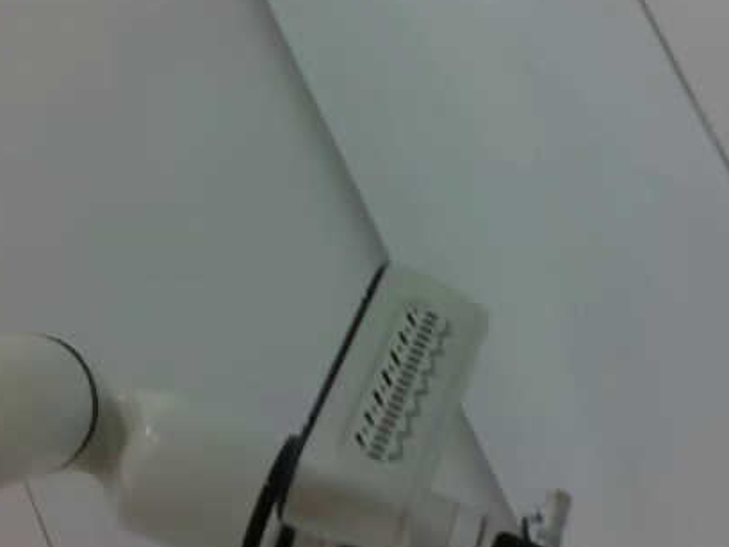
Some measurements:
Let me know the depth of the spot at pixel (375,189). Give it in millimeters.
It's roughly 986 mm from the lens.
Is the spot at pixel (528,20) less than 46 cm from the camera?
No.
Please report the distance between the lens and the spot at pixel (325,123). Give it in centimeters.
I'd estimate 104.5 cm.
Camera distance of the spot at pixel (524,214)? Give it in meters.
It's 0.828 m away.
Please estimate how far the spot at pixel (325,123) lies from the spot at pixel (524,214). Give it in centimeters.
The distance is about 28.8 cm.
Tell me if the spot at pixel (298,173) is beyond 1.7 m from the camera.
No.
